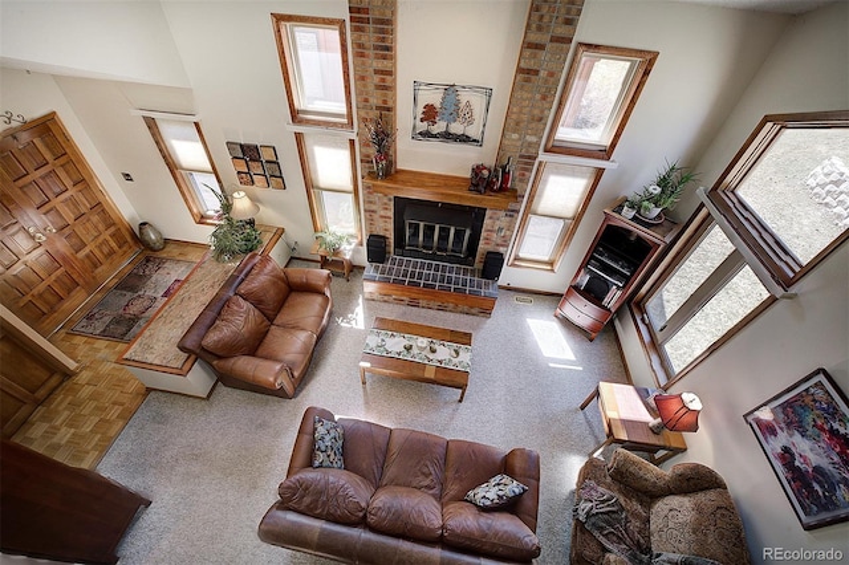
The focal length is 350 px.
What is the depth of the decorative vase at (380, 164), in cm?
396.7
